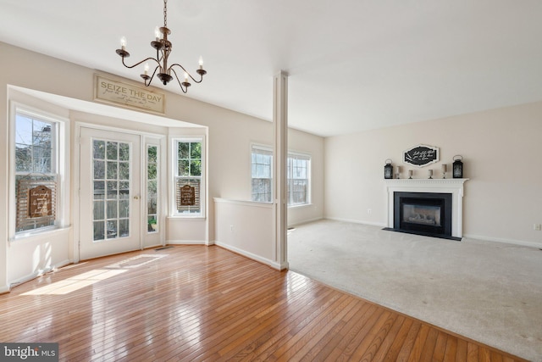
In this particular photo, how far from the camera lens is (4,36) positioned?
2355 mm

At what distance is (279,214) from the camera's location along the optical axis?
3154 millimetres

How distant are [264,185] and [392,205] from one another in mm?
3444

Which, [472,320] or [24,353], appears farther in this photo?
[472,320]

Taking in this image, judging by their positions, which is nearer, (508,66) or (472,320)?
(472,320)

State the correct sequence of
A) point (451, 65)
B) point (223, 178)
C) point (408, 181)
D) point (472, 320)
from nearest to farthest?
point (472, 320), point (451, 65), point (223, 178), point (408, 181)

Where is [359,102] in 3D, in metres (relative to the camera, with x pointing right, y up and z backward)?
(1.69, 1.50, -4.29)

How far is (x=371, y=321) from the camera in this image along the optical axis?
2033mm

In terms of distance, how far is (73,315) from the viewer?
2092 mm

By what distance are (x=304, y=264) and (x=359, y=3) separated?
317 cm

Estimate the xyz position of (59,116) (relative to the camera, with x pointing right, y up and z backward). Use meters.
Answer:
(-3.00, 0.91, -3.19)

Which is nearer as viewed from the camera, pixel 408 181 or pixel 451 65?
pixel 451 65

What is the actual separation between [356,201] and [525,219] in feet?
10.9

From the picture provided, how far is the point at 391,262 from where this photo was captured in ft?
11.4

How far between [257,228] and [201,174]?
5.75ft

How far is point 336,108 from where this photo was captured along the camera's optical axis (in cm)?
466

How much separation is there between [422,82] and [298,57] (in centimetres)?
208

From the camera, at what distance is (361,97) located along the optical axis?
4.04 meters

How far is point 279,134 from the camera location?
3.17 meters

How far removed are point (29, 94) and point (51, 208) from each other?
1.50 m

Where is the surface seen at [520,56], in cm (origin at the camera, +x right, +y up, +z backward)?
(300, 150, -270)

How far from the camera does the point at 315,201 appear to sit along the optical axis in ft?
23.3

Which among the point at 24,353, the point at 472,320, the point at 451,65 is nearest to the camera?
the point at 24,353
